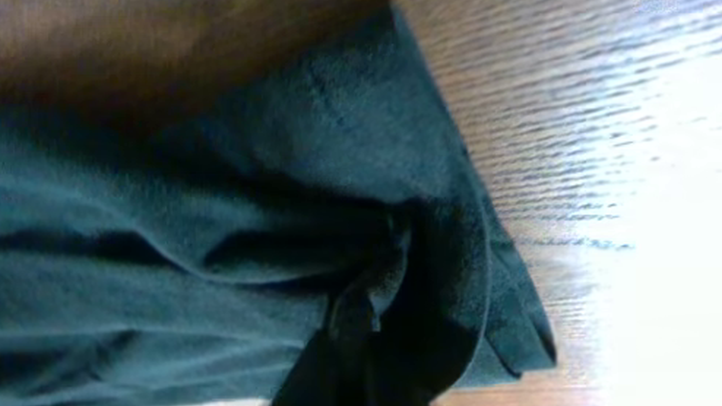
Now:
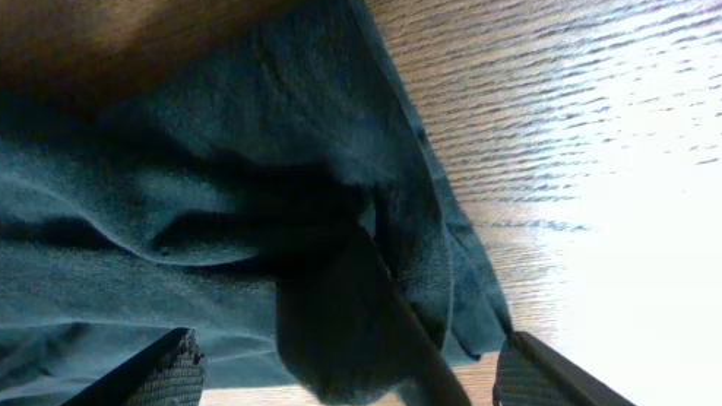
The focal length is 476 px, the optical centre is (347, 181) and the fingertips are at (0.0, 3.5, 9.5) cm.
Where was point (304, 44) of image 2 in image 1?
[352, 70]
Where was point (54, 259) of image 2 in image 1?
[111, 272]
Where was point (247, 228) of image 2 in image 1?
[294, 248]
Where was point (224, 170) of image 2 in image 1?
[272, 190]
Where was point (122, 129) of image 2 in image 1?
[175, 149]
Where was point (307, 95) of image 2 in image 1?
[354, 118]
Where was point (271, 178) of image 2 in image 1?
[317, 199]
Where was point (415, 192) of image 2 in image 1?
[459, 211]
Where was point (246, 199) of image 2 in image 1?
[293, 219]
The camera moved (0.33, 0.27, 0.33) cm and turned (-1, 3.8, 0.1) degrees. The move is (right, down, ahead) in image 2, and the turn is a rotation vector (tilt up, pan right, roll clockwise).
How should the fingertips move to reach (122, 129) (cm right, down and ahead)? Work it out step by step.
Same point in image 1: (175, 149)
Lens distortion: small, but there's too little parallax to triangulate reliably
Depth by eye ~ 13.7 cm
Right of the camera = (x - centre x) * depth / focal length = (122 - 347) * 13.7 / 476 = -6.5 cm
Down from the camera = (y - centre y) * depth / focal length = (129 - 181) * 13.7 / 476 = -1.5 cm
Offset = (right, down, depth) - fingertips = (-6.5, -1.5, 13.7) - (0.0, 3.5, 9.5) = (-6.5, -5.0, 4.2) cm
Would closing now pinch that exact spot? no
